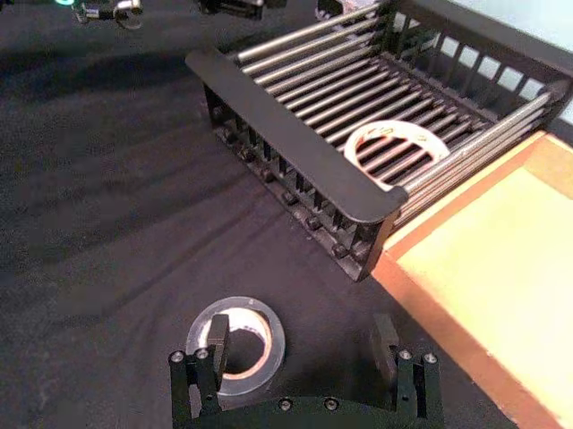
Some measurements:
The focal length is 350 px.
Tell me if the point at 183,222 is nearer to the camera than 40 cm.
Yes.

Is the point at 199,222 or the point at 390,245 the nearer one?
The point at 390,245.

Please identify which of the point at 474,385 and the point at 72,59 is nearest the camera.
The point at 474,385.

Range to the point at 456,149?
22.9 cm.

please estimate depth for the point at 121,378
22.3 cm.

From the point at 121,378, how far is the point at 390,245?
19.4 cm.

